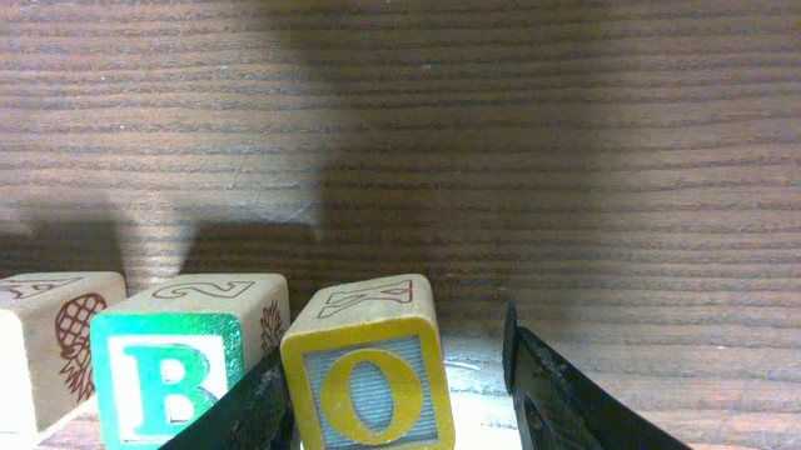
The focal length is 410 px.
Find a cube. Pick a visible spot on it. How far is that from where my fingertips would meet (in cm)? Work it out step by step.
Where the fingertips would meet: pixel (395, 372), depth ≈ 9.5 cm
Cube: pixel (359, 344), depth ≈ 7.4 cm
Forward = object depth - fingertip depth = 7.4 - 9.5 = -2.1 cm
Right of the fingertips ≈ -0.7 cm
Down from the fingertips ≈ -1.3 cm
Distance = √(forward² + right² + down²) = √((-2.1)² + (-0.7)² + (-1.3)²) = 2.6 cm
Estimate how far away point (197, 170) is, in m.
0.102
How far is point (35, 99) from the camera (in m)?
0.101
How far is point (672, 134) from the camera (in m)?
0.096
